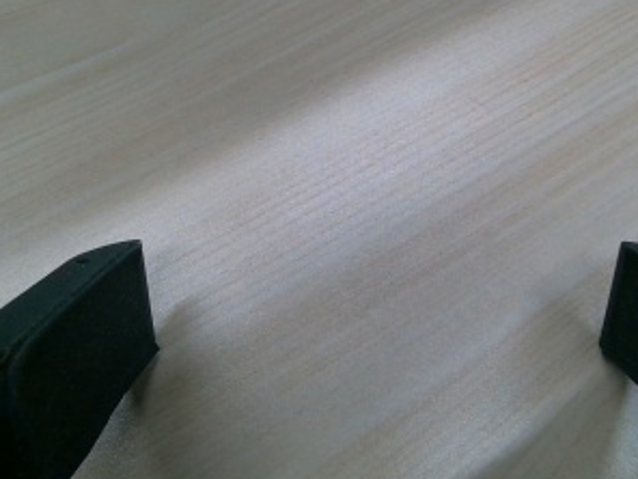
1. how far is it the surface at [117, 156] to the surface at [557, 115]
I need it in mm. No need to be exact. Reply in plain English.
They're about 119 mm apart.
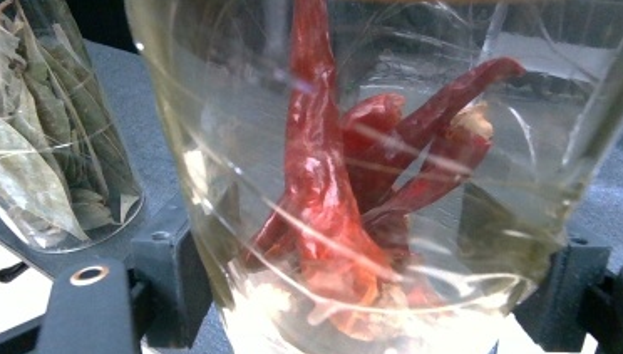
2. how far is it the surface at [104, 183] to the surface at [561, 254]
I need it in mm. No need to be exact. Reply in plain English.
They're about 191 mm apart.
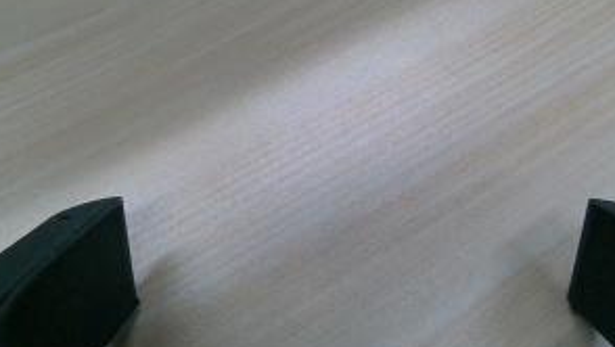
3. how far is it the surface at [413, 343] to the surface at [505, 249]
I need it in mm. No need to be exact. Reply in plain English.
They're about 32 mm apart.
